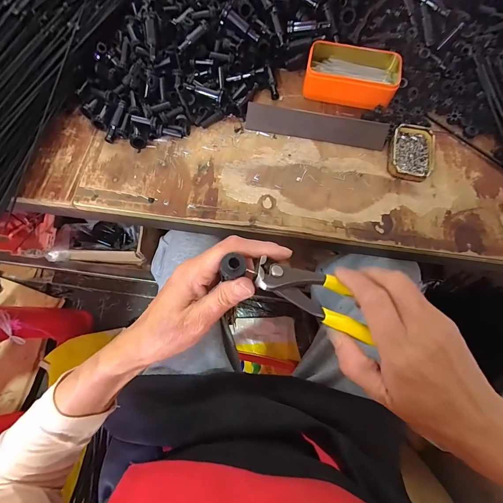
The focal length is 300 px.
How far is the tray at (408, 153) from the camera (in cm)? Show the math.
Edges: (410, 124), (410, 180)
Actual size ≈ 8.6 cm
Apparent size = 180 - 124 = 56 px
Distance from the camera = focal length × actual size / apparent size = 300 × 8.6 / 56 = 46.1 cm
